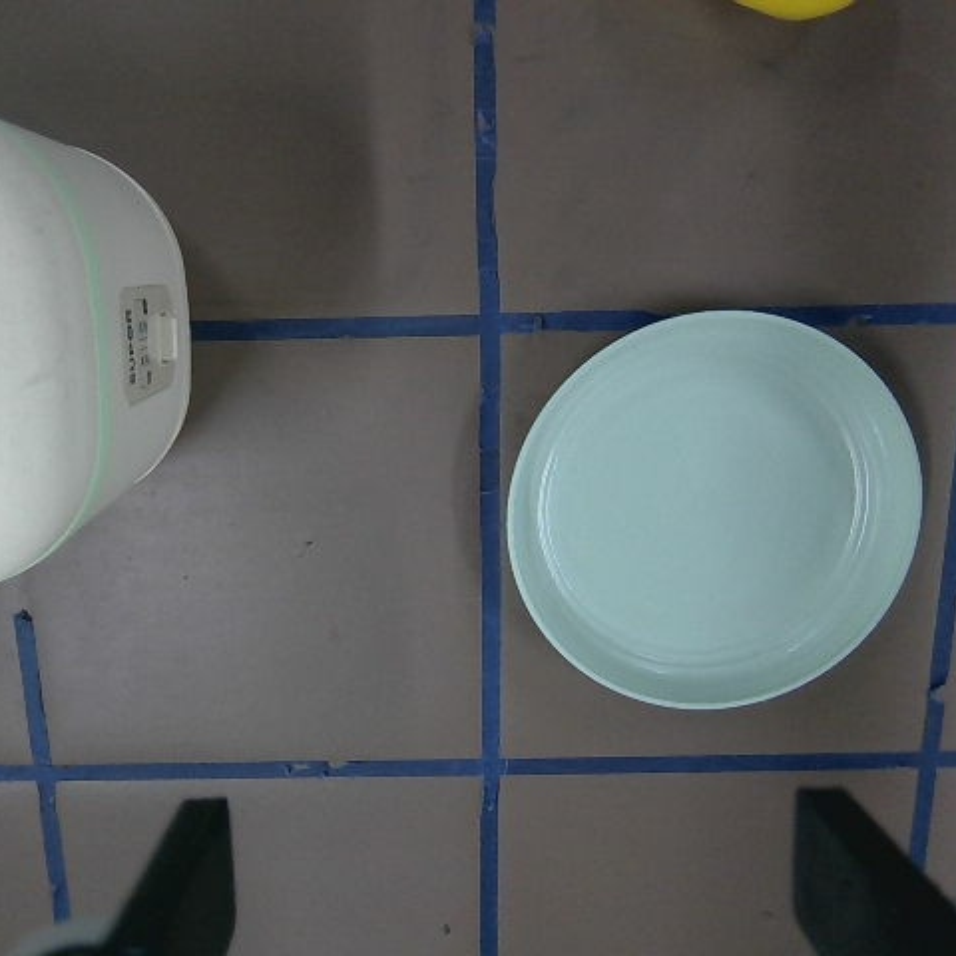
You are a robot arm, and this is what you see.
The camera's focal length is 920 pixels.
Question: Which vertical way does the arm shift, in its camera's picture, to aim straight at the green plate @ (716, 492)?
Answer: up

Question: How far to the side of the end effector does the green plate @ (716, 492) lie (m)?
Answer: 0.125 right

Question: Distance from the jaw tips to the green plate @ (716, 492) along the approach axis (m)? Just the number.
Answer: 0.303

